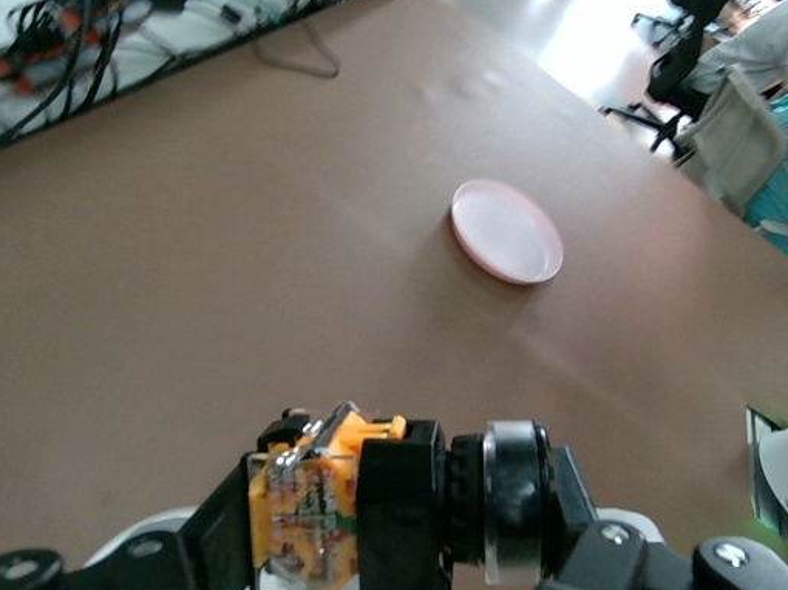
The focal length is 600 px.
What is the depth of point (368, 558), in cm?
12.6
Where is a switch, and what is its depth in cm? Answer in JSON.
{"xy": [308, 512], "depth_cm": 12.7}
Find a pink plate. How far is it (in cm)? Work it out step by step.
Pixel: (506, 233)
Edges: (459, 187), (551, 279)
Span in the image = √((551 - 459)² + (279 - 187)²) = 130 px
Actual span ≈ 18.6 cm
Distance from the camera = focal length · actual span / span in the image = 600 · 18.6 / 130 = 85.8 cm
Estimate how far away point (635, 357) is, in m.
0.850
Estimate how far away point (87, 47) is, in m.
0.629
